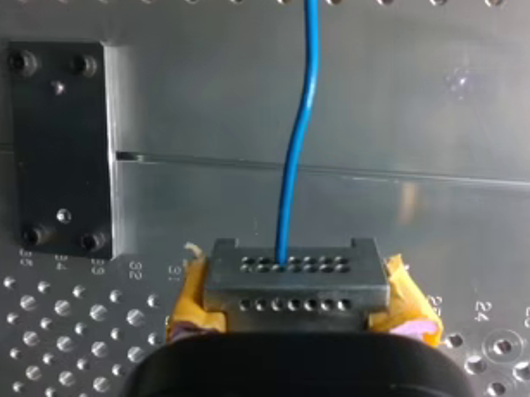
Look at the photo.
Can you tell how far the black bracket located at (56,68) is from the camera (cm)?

Maybe 23.3 centimeters.

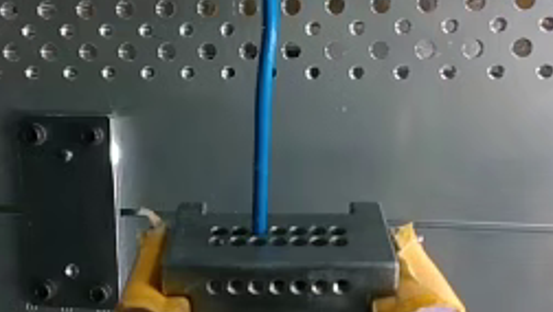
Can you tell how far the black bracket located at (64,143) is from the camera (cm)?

Maybe 32.7 centimeters.

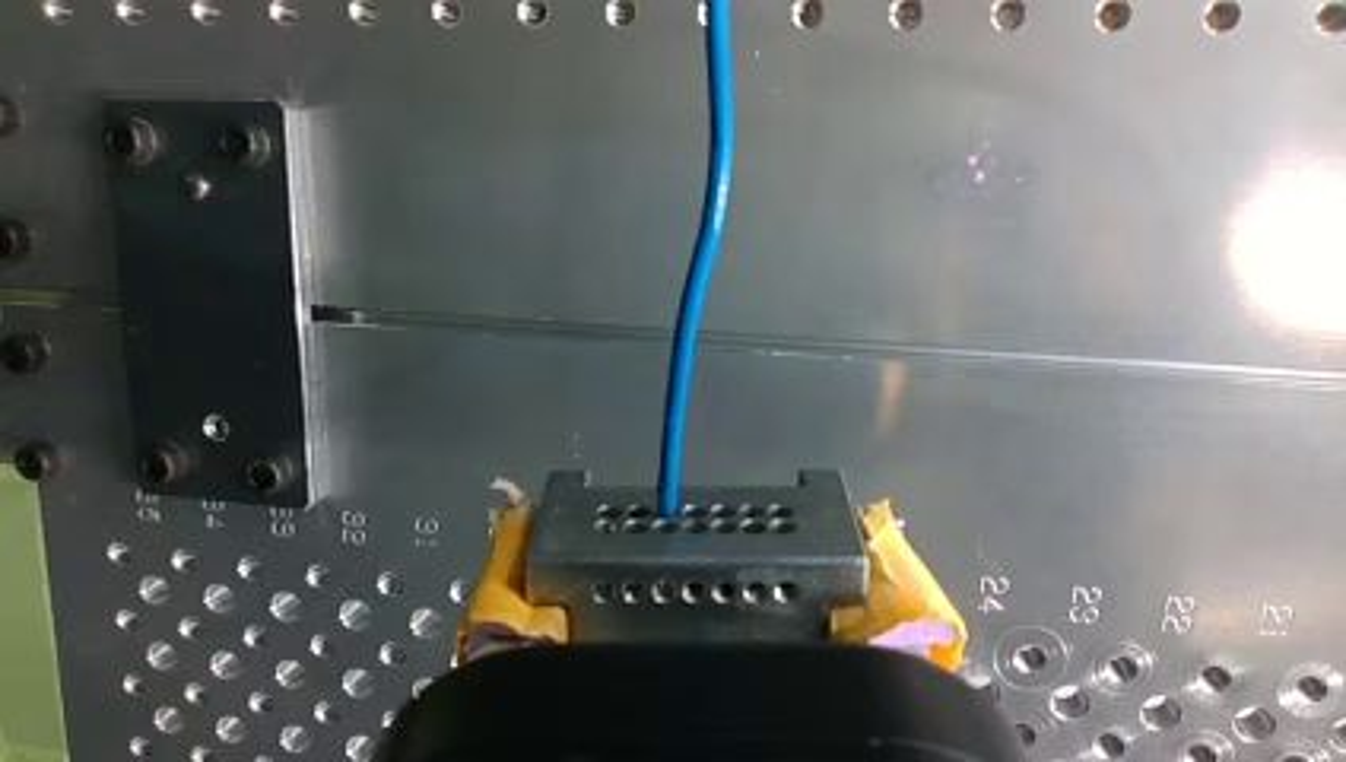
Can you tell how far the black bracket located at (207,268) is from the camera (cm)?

Maybe 23.5 centimeters.

